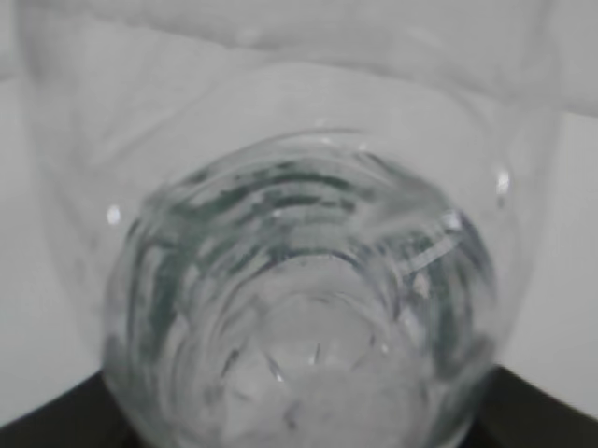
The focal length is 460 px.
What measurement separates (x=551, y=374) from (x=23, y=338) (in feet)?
0.823

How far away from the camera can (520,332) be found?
9.06 inches

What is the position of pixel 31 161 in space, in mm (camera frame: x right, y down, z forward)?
(-200, -34, 343)

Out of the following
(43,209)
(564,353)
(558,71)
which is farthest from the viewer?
(558,71)

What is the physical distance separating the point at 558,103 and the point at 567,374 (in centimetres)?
27.4

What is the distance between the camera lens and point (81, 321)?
0.234m

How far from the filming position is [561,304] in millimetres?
244

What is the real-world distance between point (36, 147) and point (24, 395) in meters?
0.216

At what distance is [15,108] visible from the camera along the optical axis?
409 mm

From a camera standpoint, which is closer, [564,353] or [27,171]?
[564,353]

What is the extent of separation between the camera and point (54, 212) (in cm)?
30.0

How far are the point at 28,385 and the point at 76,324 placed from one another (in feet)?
0.113

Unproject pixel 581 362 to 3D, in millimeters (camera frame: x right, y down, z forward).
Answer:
(132, 73, 217)

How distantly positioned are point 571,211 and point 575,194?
2.0cm

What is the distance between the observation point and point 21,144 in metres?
0.363

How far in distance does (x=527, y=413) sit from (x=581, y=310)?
0.207m

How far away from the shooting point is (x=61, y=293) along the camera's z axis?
24.8cm

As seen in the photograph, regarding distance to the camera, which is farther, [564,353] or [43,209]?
[43,209]

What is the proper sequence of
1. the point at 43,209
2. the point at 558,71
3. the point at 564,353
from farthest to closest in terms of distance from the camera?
1. the point at 558,71
2. the point at 43,209
3. the point at 564,353

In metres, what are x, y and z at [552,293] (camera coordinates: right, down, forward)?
(0.135, 0.047, 0.249)

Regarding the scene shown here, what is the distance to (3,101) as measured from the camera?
16.55 inches

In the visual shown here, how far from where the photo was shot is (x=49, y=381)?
0.682 ft

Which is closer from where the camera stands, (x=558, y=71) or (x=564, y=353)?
(x=564, y=353)
